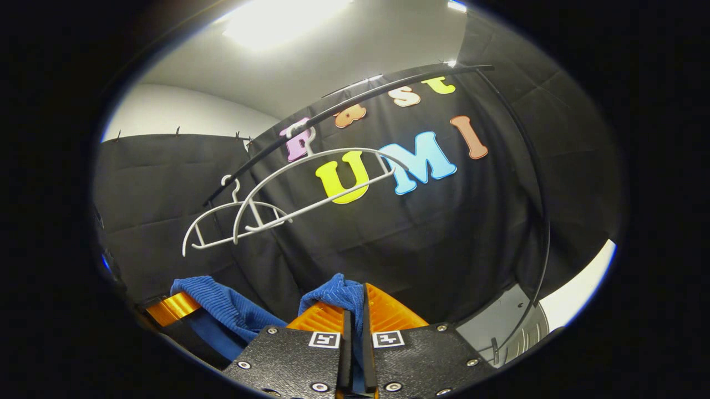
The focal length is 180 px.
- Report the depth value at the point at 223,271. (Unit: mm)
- 578 mm
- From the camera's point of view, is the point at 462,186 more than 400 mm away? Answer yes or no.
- yes
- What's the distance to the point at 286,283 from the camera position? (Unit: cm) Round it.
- 82 cm
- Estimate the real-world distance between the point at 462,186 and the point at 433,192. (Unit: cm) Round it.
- 16 cm
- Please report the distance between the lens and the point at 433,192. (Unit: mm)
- 756 mm
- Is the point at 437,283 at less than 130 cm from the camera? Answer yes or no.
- yes
